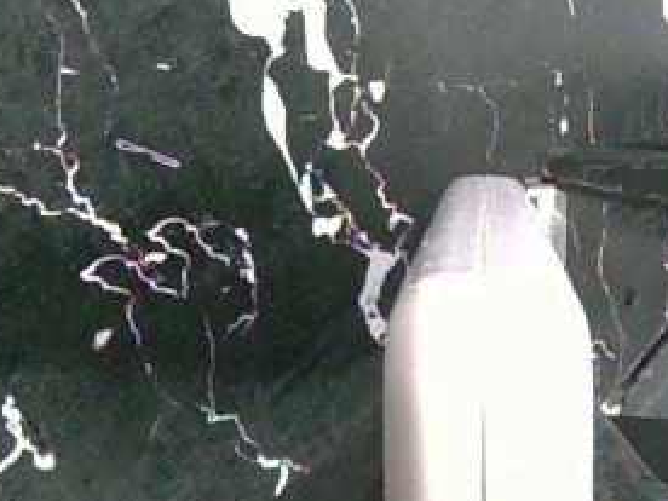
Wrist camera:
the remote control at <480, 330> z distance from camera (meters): 0.084
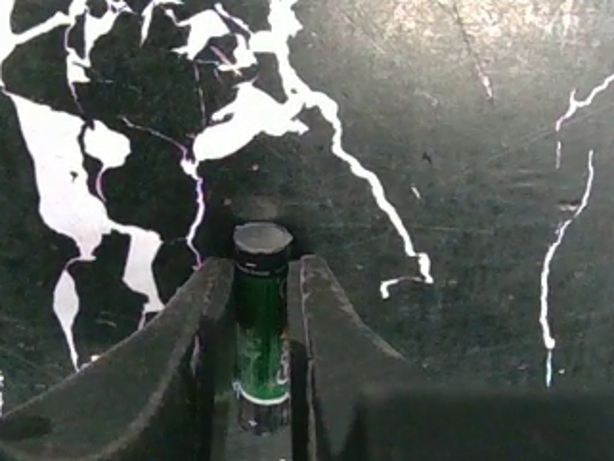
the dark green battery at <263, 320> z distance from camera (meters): 0.149
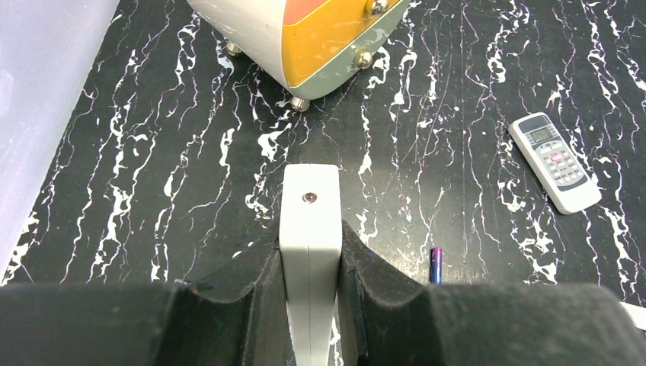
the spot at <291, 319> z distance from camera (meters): 0.138
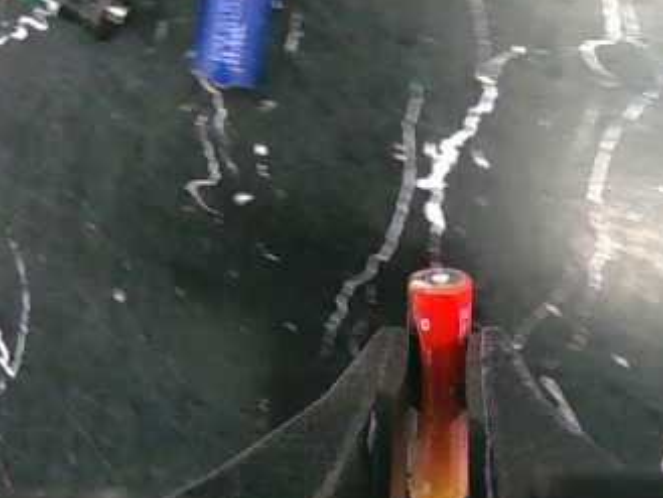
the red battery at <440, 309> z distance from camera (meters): 0.139
